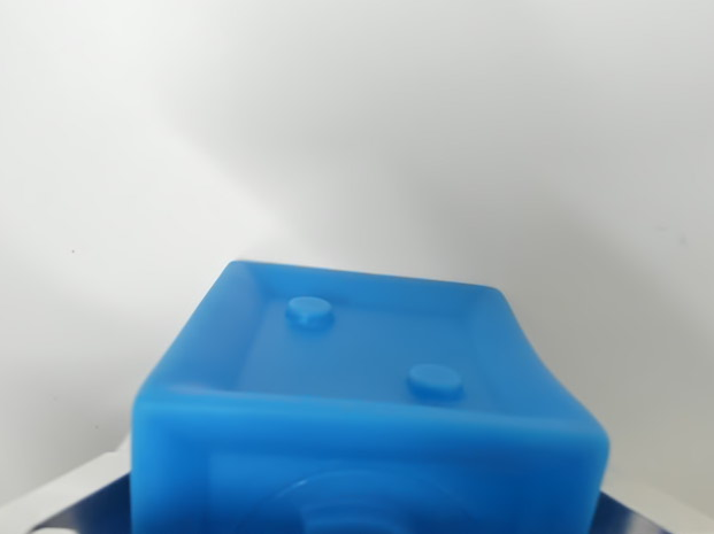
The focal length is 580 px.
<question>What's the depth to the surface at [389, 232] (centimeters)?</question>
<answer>11.0 centimeters</answer>
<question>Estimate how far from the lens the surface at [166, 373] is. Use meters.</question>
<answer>0.074 meters</answer>
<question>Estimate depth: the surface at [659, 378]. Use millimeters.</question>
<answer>118 millimeters</answer>
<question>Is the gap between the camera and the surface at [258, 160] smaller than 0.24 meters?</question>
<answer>yep</answer>
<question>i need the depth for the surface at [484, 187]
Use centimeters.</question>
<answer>10.8 centimeters</answer>
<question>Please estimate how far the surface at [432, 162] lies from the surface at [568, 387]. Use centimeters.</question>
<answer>5.4 centimeters</answer>
